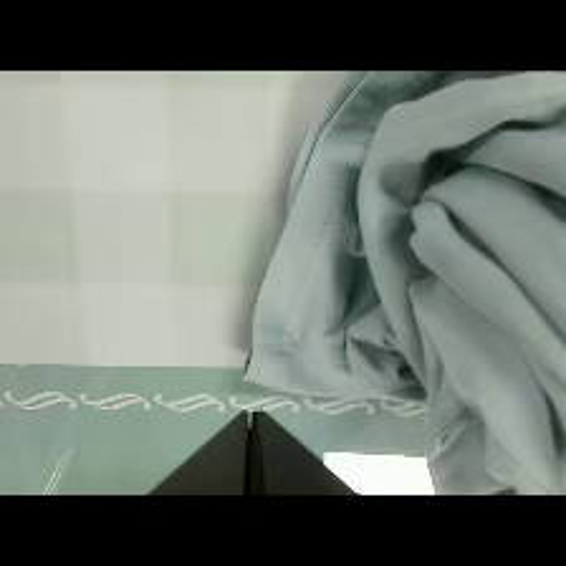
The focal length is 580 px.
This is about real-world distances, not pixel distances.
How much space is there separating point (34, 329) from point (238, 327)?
0.098 meters

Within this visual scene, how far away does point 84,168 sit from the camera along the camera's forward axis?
0.811 feet

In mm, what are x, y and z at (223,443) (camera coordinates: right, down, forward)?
(-6, 37, 164)

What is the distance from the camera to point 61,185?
25.0cm

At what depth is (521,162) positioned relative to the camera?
0.144 m

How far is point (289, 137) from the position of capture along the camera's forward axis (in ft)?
0.799

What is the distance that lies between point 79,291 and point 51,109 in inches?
3.16

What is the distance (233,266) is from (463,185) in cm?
13.1

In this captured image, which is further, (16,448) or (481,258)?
(16,448)

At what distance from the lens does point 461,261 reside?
0.157 m

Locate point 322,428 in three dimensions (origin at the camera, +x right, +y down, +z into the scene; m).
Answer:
(0.040, 0.060, 0.304)

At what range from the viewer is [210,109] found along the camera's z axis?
0.780 ft

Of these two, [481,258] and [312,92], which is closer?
[481,258]

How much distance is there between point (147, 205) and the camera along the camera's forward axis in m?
0.255

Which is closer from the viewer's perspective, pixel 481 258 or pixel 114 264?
pixel 481 258

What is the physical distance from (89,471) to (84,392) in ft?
0.161

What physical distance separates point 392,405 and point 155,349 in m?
0.125

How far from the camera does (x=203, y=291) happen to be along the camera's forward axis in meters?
0.272

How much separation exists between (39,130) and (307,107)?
0.111 meters

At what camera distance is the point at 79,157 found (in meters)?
0.245

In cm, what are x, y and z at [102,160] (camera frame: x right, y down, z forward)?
(-6.1, -6.5, 24.6)
